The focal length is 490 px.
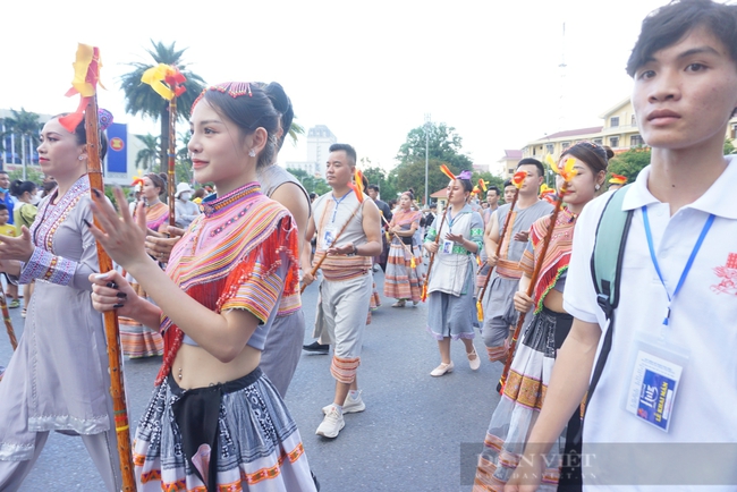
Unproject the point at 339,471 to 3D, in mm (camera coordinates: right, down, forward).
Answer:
(-174, 1356, 2928)

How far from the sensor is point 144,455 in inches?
60.2

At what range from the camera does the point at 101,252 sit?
1431 mm

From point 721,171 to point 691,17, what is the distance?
1.19 ft

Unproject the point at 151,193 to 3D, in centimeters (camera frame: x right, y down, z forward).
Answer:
(-249, -60, 557)

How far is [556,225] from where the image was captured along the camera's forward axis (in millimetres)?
2785

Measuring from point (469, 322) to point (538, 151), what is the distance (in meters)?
65.5

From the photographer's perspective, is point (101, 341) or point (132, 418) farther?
point (132, 418)

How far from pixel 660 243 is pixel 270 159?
1354 mm

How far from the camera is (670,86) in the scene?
110 centimetres

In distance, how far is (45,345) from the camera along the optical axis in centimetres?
222

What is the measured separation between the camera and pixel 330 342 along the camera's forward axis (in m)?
4.23

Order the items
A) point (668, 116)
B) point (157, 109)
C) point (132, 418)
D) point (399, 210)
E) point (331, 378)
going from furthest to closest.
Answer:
point (157, 109)
point (399, 210)
point (331, 378)
point (132, 418)
point (668, 116)

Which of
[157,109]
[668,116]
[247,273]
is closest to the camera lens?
[668,116]

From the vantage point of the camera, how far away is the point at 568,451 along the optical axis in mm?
2035

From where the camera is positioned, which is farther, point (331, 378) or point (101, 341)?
point (331, 378)

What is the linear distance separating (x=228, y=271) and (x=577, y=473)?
1.61m

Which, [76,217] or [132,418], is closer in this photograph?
[76,217]

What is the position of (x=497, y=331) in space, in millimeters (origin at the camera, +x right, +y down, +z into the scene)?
(1046, 695, 3947)

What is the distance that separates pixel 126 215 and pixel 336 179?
2713 mm

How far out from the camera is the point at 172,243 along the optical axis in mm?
1967

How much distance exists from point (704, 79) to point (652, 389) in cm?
71

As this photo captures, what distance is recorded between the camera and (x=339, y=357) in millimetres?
3535
